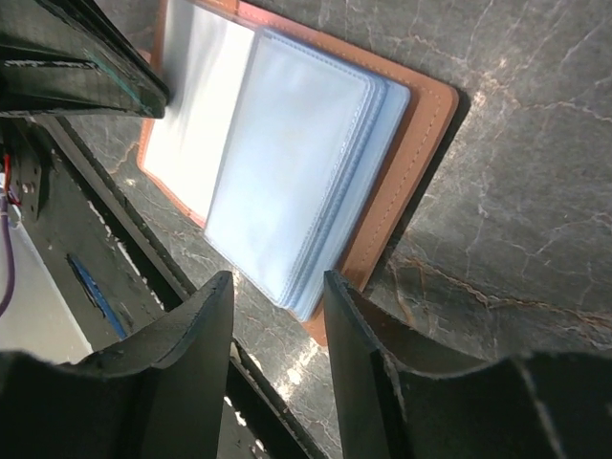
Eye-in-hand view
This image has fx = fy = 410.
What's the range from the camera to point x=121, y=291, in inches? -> 11.2 inches
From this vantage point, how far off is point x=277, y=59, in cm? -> 15.1 centimetres
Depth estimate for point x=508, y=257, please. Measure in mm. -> 122 millimetres
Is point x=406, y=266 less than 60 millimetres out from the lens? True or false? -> false
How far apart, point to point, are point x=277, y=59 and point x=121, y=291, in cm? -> 20.9 centimetres
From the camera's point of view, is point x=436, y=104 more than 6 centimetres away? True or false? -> true
